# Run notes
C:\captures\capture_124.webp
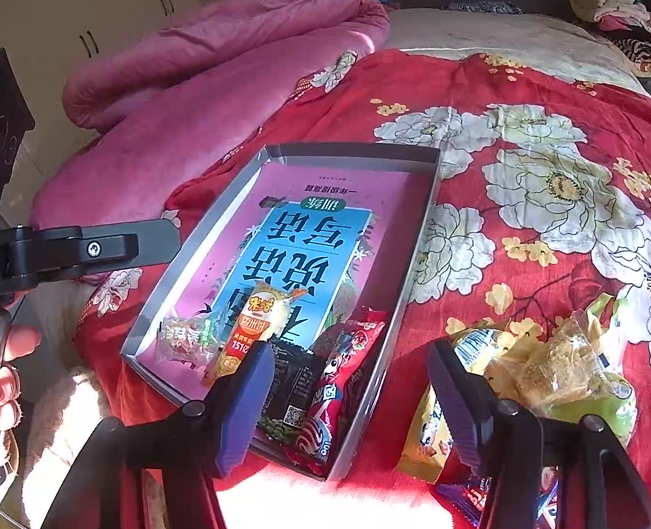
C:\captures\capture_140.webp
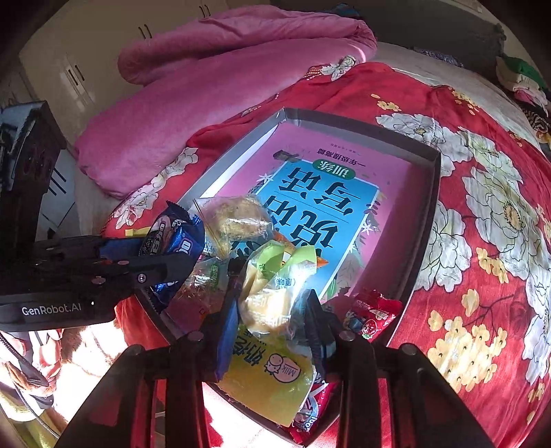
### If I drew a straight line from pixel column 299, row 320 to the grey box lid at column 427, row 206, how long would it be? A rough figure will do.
About 163 millimetres apart.

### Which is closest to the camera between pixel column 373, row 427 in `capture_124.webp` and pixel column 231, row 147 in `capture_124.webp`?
Pixel column 373, row 427 in `capture_124.webp`, it seems.

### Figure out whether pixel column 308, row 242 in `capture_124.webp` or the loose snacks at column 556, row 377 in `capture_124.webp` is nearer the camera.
Closer: the loose snacks at column 556, row 377 in `capture_124.webp`

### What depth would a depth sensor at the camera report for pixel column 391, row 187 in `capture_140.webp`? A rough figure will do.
It's about 191 millimetres away.

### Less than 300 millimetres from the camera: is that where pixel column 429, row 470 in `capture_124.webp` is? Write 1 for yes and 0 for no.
1

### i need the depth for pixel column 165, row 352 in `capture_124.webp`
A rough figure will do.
That's 236 millimetres.

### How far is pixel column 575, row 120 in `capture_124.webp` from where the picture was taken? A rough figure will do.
Around 303 millimetres.

